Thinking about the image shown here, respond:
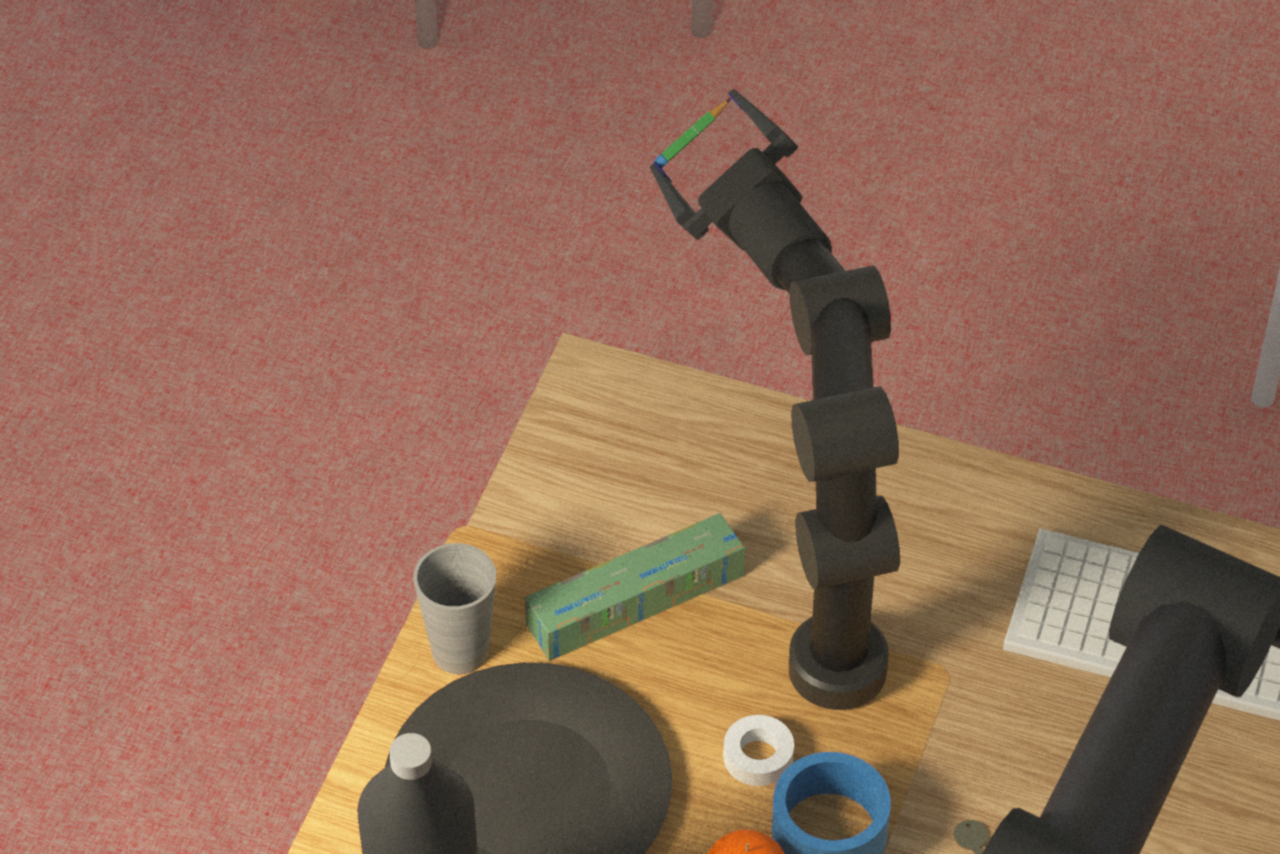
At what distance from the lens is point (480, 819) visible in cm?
276.5

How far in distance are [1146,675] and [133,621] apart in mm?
1973

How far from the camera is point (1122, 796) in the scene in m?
2.21

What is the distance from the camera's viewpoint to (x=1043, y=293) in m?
4.33

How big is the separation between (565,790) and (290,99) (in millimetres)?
1973

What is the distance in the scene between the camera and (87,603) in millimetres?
4023

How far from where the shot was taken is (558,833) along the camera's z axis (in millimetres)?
2756

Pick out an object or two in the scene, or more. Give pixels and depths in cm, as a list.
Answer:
- box (634, 586): 286.9 cm
- key (971, 835): 275.6 cm

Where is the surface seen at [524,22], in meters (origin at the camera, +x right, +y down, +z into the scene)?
(-0.161, -0.564, 4.655)

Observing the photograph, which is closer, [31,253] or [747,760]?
[747,760]

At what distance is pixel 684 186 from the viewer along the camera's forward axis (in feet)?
14.62

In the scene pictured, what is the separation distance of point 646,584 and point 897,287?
5.055 feet

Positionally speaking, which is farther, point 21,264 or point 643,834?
point 21,264

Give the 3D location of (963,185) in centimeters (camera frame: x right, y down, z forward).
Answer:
(43.2, -32.2, 445.7)

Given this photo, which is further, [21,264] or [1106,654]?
[21,264]

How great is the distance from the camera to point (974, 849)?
2.75m

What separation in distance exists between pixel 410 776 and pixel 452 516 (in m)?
1.67

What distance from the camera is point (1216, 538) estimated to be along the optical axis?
9.692 ft
